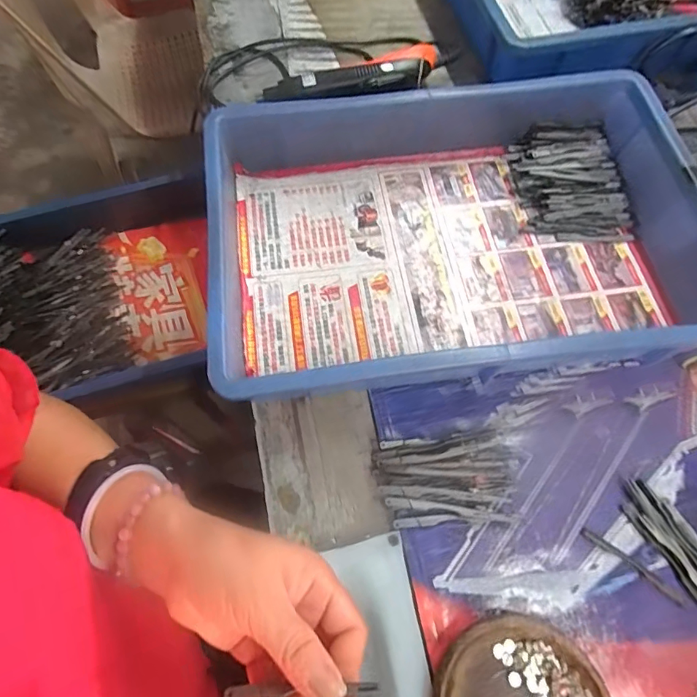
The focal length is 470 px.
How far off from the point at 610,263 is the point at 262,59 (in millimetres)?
476

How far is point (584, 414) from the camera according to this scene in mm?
421

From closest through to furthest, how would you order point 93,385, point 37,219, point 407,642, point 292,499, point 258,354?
point 407,642, point 292,499, point 258,354, point 93,385, point 37,219

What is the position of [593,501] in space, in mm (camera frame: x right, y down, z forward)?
(193, 121, 393)

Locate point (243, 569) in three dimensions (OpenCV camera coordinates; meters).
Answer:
(-0.057, 0.118, 0.254)

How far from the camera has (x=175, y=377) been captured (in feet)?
1.829

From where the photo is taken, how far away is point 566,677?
13.18 inches

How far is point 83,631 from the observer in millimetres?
239

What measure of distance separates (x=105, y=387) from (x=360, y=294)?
312 millimetres

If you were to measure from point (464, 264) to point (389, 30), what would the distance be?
0.372 metres

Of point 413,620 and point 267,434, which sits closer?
point 413,620

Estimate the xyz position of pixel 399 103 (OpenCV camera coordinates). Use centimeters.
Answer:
(4.9, -24.4, 46.0)

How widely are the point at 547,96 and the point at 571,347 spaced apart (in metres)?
0.287

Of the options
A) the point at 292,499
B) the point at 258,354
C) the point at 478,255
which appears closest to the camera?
the point at 292,499

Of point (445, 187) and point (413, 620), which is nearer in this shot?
point (413, 620)

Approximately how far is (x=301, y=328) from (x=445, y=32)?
0.465 metres

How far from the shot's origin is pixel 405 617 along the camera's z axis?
0.348 m

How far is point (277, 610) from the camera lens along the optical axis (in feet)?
0.807

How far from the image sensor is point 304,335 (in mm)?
431

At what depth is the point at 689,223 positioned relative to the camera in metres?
0.433

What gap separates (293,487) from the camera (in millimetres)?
385

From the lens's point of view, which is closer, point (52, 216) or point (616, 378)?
point (616, 378)

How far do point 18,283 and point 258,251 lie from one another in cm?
38.8
